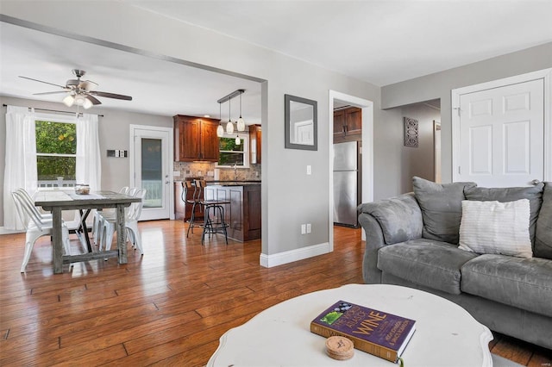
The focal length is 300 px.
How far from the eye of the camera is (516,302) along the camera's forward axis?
1.52 metres

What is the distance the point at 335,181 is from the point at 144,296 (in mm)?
4178

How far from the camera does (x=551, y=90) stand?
308cm

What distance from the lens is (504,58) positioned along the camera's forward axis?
342cm

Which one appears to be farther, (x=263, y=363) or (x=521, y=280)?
(x=521, y=280)

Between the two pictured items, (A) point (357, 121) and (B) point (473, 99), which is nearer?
(B) point (473, 99)

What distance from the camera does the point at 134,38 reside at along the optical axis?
7.88 ft

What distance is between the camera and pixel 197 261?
11.3 feet

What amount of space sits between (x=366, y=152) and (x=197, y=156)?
3.98 meters

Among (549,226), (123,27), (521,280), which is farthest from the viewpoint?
(123,27)

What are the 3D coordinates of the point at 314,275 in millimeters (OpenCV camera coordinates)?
(385, 922, 2975)

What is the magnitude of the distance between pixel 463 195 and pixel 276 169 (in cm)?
179

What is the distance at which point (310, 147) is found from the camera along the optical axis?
366cm

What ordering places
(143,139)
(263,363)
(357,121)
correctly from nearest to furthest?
(263,363), (357,121), (143,139)

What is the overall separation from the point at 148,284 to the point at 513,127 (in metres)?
4.20

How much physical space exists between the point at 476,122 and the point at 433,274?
8.80 ft

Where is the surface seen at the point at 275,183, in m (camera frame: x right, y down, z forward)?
(0.00, 0.00, 3.31)

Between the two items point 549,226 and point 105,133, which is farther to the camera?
point 105,133

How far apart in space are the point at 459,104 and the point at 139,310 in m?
4.17

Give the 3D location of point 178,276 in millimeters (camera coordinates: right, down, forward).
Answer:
(-965, 922, 2947)

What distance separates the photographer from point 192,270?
313 centimetres

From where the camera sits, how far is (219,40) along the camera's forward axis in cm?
289

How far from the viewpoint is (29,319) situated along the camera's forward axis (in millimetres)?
2062
